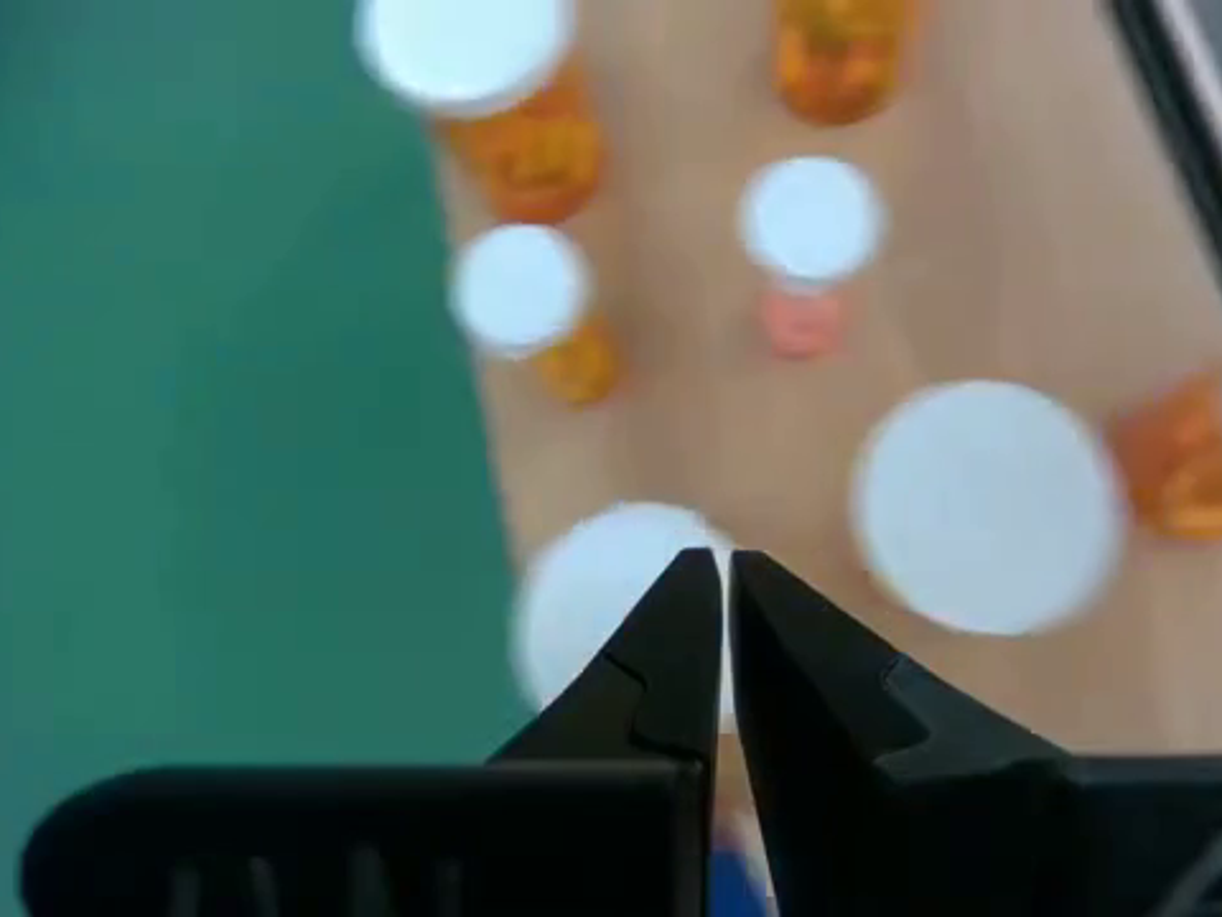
The round white cap at (813, 212): how wide (centimetres)?
Answer:
2.8
